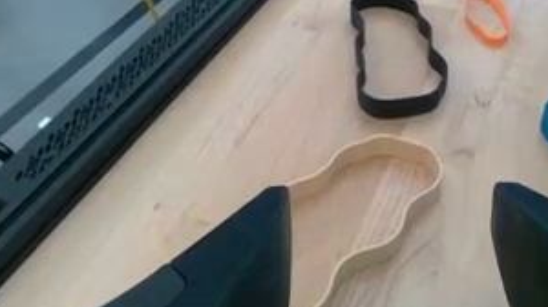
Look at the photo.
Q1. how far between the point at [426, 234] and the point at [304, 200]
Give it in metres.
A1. The distance is about 0.069 m.

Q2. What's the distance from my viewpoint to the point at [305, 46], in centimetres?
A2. Around 43.7 cm.

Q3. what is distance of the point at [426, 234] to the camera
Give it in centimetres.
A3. 30.7 cm, roughly.

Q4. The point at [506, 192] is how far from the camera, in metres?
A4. Looks like 0.098 m.

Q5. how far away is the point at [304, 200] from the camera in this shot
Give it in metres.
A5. Approximately 0.332 m.

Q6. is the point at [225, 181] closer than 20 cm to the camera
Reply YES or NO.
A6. NO

